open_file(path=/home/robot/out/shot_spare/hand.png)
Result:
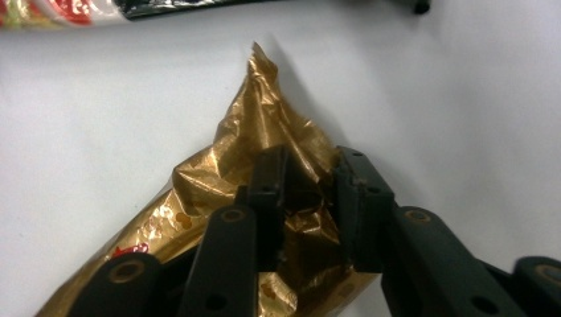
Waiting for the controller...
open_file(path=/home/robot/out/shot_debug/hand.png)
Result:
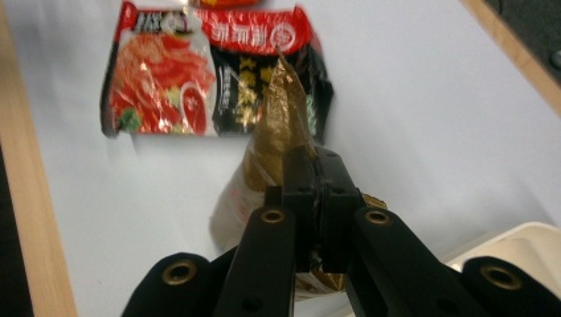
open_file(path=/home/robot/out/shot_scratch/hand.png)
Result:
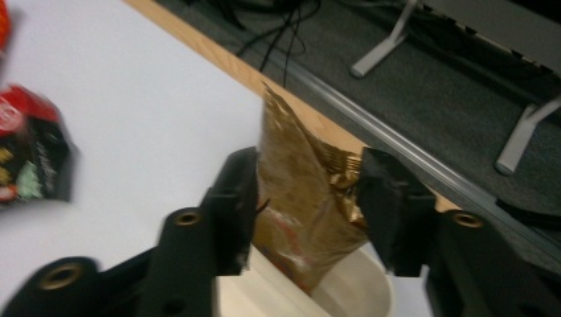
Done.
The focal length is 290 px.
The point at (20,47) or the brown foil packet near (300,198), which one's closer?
The brown foil packet near (300,198) is the nearer one.
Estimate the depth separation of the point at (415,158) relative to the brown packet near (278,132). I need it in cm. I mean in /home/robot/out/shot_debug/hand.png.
I'd say 18.0cm.
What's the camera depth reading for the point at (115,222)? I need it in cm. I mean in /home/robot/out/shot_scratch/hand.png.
I'd say 28.2cm.
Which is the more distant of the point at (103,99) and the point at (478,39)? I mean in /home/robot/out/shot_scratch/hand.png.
The more distant is the point at (478,39).
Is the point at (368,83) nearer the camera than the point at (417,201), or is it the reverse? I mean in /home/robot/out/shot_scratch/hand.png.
The point at (417,201) is the nearer one.
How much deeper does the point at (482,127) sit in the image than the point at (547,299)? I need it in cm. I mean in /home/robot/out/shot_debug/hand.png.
I'd say 24.8cm.
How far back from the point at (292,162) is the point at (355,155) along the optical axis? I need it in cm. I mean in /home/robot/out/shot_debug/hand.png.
Approximately 19.0cm.
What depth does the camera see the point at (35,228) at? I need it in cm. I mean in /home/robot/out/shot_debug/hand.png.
Maybe 25.9cm.
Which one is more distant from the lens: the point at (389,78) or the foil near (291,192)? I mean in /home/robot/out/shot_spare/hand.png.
Probably the point at (389,78).
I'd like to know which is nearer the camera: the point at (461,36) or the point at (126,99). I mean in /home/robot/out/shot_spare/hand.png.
The point at (461,36) sits closer.
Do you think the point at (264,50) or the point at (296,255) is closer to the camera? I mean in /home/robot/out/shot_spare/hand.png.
Pretty sure it's the point at (296,255).
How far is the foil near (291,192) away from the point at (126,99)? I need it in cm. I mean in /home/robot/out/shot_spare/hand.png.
approx 8.8cm
